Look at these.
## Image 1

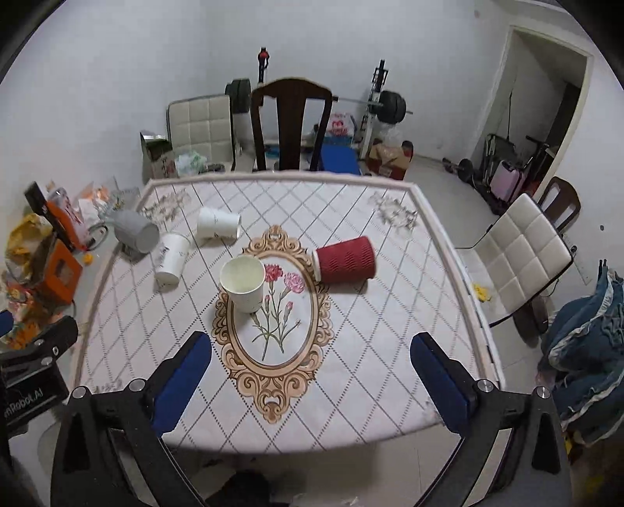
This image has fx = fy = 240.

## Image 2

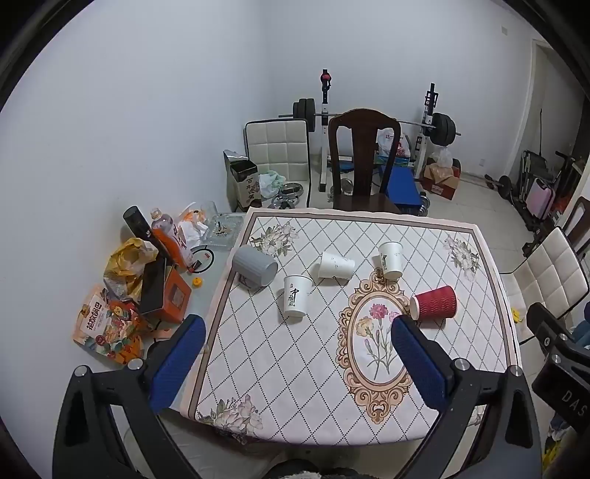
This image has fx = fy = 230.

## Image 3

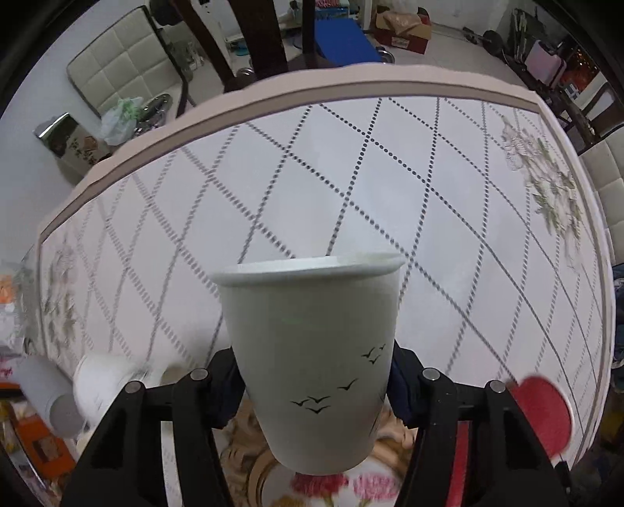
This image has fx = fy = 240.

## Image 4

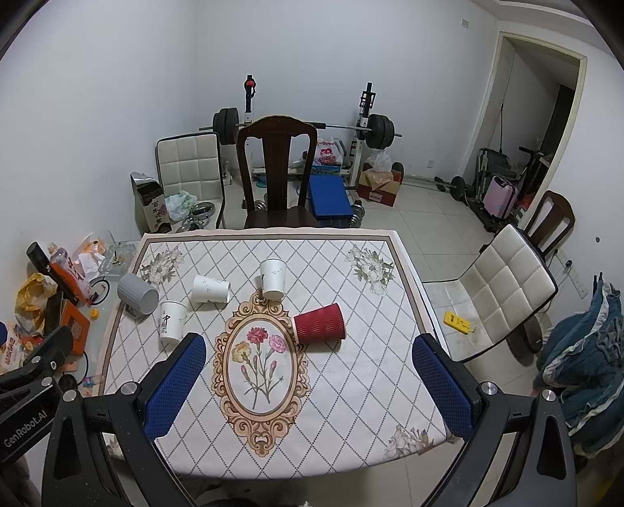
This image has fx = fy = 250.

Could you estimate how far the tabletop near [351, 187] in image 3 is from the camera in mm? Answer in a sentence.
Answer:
It's roughly 179mm from the lens.
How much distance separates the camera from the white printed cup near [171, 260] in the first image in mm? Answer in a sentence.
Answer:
The camera is 413mm from the white printed cup near [171, 260] in the first image.
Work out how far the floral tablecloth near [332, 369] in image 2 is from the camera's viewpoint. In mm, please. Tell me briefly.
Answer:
Around 459mm.
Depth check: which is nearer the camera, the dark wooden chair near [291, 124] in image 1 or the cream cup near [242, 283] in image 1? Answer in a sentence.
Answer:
That would be the cream cup.
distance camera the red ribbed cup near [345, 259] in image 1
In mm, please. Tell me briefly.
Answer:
433mm or so.
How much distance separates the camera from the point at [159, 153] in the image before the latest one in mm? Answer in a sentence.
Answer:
It's 198mm away.
